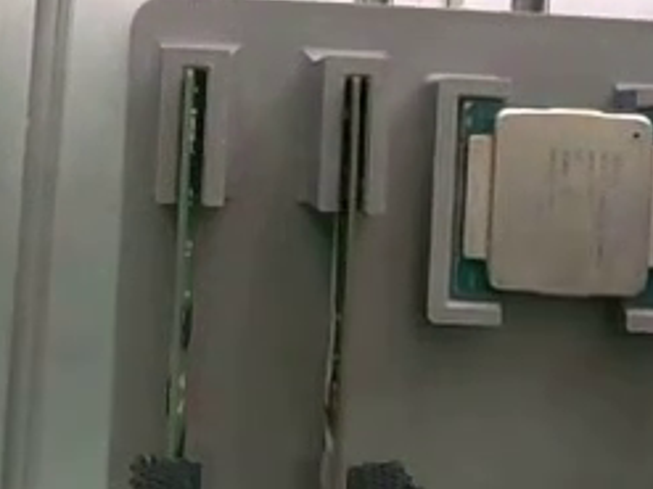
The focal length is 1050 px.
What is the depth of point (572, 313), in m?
0.254
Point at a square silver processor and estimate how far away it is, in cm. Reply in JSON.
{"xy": [575, 170], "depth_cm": 24.2}
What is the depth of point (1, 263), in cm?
25.7
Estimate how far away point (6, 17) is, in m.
0.259
